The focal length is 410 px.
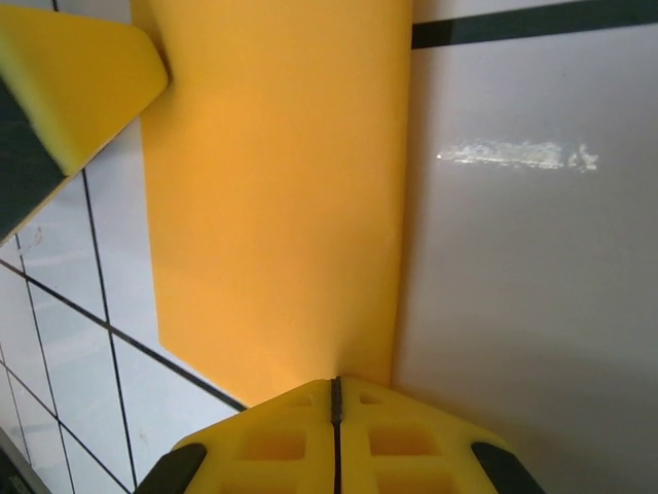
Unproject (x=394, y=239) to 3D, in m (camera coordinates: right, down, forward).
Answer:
(0.013, -0.002, 0.078)

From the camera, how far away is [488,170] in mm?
67

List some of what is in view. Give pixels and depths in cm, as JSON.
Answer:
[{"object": "paper", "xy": [272, 206], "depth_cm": 9.6}]

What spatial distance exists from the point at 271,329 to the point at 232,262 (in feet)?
0.07

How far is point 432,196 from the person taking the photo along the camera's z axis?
0.241 ft

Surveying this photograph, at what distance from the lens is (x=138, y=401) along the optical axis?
0.18 m

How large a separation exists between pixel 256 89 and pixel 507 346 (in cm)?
7.4

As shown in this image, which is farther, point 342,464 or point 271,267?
point 271,267

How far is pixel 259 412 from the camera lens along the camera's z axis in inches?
2.91

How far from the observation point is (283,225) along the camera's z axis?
95 mm

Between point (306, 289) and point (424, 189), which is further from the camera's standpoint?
point (306, 289)

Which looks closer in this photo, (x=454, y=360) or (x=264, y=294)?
(x=454, y=360)

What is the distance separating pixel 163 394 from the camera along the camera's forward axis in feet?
0.52

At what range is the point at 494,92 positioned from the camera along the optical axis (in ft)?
0.21

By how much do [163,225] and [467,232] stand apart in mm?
97

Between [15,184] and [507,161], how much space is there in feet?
0.32

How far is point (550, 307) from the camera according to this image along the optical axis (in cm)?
6.6

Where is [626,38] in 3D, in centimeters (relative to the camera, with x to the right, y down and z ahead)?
(3.9, -2.8, 5.3)
